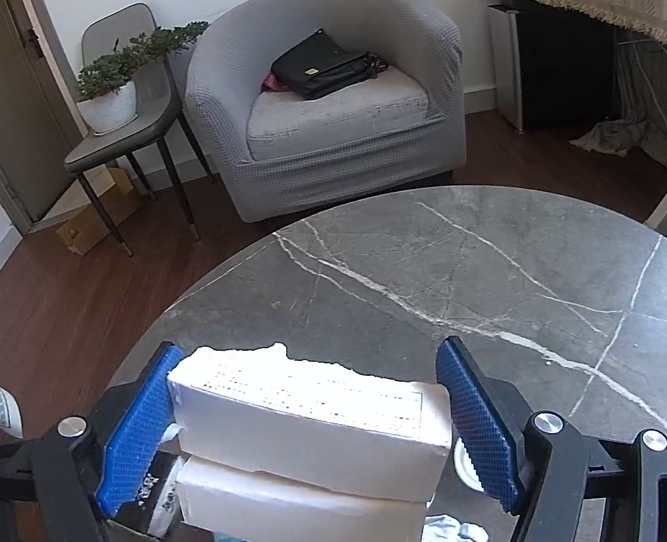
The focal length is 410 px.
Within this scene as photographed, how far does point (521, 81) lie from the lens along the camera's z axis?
1.225 meters

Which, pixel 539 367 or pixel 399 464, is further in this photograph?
pixel 539 367

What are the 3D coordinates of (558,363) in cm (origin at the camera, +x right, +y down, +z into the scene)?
(13.5, 5.8, 21.1)

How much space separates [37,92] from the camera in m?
1.875

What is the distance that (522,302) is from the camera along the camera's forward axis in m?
0.250

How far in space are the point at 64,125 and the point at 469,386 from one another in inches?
115.07

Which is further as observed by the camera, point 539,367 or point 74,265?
point 74,265

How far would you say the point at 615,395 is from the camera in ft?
0.601

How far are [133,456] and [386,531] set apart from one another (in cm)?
6.9

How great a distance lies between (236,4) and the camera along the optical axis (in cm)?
122.2

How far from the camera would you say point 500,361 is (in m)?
0.225

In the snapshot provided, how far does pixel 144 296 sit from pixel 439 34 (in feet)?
3.726

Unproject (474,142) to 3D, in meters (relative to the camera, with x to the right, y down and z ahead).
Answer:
(0.531, -0.467, 1.394)

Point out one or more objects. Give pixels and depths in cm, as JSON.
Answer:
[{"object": "table", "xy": [541, 291], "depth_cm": 25.1}, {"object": "torn white cardboard box", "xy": [310, 443], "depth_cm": 9.4}]

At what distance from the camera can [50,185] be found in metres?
2.043

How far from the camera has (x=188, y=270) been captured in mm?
1237

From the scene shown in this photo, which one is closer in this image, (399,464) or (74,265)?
(399,464)

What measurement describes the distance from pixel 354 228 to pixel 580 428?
240mm
